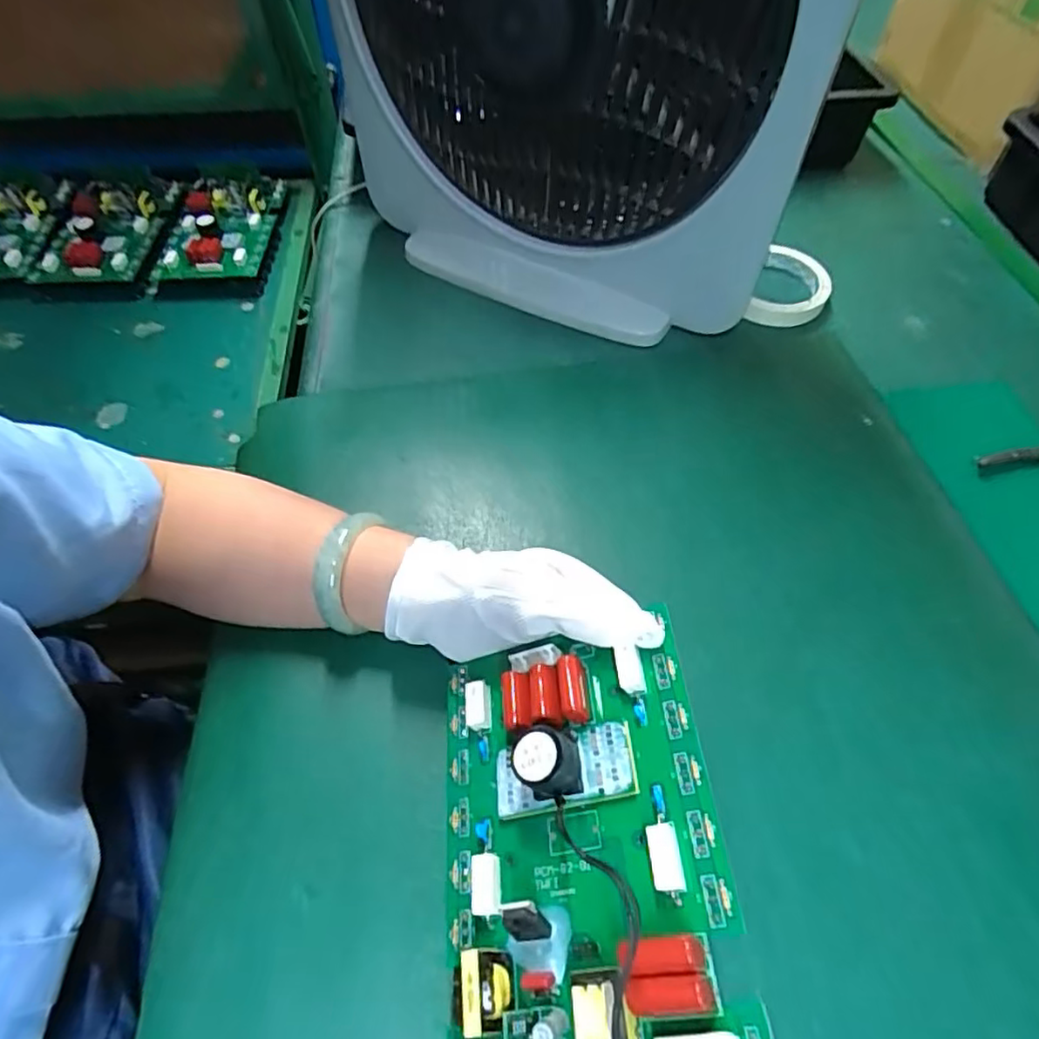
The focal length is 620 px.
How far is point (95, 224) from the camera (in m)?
0.758
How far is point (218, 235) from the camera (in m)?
0.761
